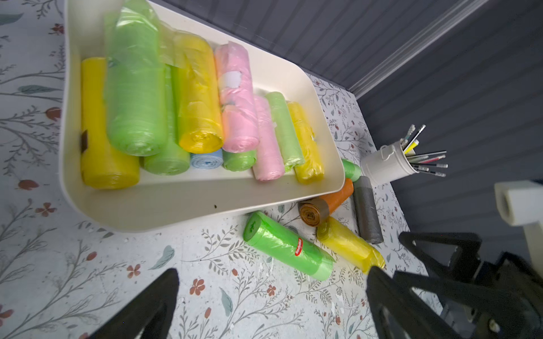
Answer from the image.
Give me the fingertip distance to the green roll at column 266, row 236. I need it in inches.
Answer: ~6.3 in
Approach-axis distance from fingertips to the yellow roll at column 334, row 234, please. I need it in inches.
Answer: ~7.3 in
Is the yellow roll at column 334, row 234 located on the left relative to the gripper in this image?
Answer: No
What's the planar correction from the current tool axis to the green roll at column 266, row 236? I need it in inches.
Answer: Left 0.2 in, down 3.9 in
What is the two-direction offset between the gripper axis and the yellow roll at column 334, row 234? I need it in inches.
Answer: Right 4.3 in, down 6.2 in
